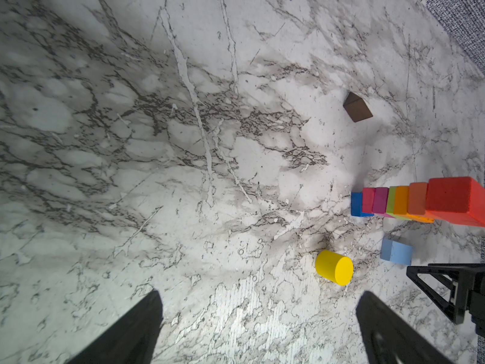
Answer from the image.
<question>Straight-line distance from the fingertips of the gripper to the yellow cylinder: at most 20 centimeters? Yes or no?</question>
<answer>yes</answer>
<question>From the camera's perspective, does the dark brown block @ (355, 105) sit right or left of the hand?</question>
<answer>right</answer>
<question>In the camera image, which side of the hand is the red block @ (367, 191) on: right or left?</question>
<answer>right</answer>
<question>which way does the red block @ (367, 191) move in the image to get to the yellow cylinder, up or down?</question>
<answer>down</answer>
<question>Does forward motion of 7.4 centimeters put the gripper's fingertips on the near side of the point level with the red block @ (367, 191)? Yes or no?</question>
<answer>yes</answer>
